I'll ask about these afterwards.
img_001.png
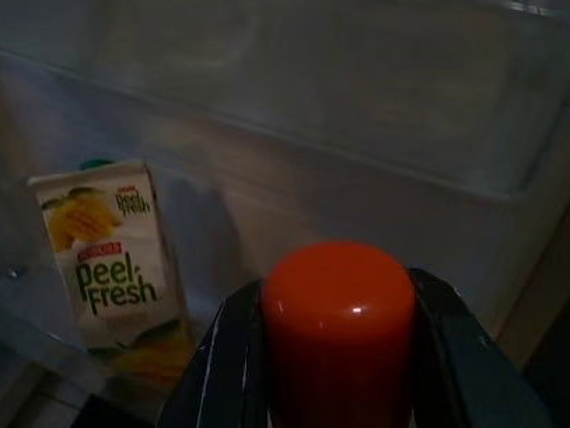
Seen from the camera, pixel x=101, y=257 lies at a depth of 35 cm.
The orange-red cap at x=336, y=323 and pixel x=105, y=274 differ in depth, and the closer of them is the orange-red cap at x=336, y=323.
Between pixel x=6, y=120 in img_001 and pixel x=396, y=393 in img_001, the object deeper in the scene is pixel x=6, y=120 in img_001.
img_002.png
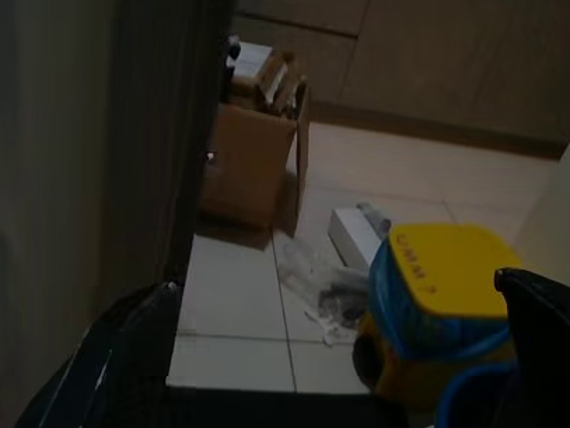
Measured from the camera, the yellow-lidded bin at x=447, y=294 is 92 cm away.
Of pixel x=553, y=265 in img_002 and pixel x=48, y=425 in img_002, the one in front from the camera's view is pixel x=48, y=425 in img_002.
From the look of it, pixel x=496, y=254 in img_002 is 102 cm from the camera.
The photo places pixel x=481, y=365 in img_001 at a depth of 8 cm.
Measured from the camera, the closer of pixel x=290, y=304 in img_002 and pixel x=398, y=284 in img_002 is pixel x=398, y=284 in img_002.
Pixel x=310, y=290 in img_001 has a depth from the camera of 9 cm.
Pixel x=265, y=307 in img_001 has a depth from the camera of 9 cm.
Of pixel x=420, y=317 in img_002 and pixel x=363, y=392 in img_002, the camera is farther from pixel x=363, y=392 in img_002.
